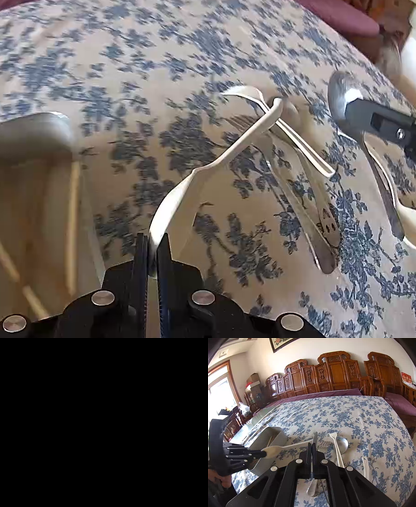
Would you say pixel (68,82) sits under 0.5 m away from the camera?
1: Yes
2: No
1
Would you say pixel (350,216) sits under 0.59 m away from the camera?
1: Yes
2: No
1
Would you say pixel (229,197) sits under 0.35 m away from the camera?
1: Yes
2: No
1
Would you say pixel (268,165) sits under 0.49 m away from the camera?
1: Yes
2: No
1
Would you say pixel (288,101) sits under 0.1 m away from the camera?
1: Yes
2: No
2
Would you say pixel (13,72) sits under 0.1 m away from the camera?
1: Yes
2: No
2
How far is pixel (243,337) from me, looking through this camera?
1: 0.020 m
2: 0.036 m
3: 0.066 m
3
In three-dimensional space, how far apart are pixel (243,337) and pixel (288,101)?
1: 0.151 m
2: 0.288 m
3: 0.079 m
2
